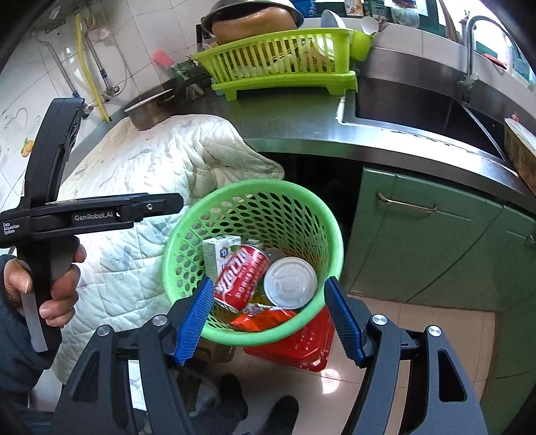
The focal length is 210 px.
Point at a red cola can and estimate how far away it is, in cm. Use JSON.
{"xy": [237, 283], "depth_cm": 31.2}
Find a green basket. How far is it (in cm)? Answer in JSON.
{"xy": [280, 213], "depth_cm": 39.1}
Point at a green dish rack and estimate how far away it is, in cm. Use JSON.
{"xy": [300, 56], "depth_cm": 34.8}
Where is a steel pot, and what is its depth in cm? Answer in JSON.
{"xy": [155, 109], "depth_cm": 50.7}
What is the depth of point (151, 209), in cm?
14.3
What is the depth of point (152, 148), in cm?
41.3
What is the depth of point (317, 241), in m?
0.34
